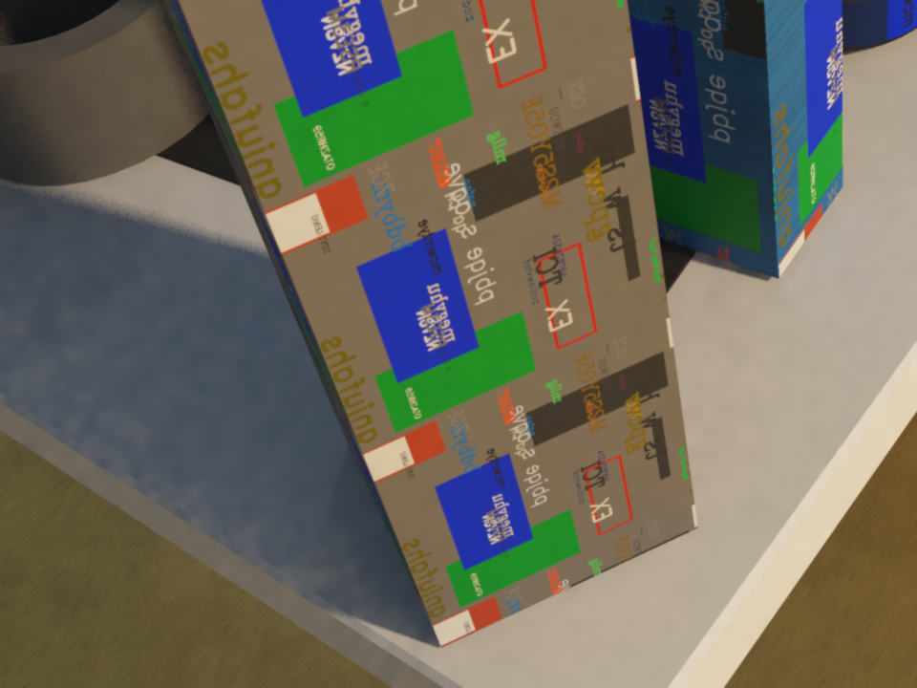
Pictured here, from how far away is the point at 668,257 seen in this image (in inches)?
16.99

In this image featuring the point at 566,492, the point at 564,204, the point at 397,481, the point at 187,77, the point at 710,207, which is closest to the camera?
the point at 564,204

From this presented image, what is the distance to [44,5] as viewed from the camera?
55.1 centimetres

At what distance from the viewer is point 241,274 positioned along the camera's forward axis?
463mm

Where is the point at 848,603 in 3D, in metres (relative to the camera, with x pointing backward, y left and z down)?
(-1.176, -0.302, 0.201)

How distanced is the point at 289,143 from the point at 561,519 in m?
0.134

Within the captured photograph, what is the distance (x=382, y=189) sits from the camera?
261 mm

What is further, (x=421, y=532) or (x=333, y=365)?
(x=421, y=532)

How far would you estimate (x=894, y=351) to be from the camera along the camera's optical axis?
397mm

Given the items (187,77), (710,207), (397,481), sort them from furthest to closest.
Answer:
(187,77)
(710,207)
(397,481)

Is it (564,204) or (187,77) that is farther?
(187,77)

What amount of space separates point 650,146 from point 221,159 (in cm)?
15.7

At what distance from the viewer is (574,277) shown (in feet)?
0.966

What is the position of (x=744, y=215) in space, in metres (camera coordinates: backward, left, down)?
(-0.406, -0.076, -0.034)

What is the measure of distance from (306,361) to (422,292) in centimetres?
15.8

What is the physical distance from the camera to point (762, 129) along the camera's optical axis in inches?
14.89

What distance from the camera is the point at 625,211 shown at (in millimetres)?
288

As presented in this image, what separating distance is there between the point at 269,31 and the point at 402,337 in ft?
0.247

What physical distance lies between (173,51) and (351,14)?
0.270m

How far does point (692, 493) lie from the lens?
0.362 meters

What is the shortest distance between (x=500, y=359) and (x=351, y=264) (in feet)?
0.151

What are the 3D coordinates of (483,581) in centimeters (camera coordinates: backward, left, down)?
(-35.3, -0.6, 5.5)

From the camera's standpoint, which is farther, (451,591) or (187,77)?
(187,77)
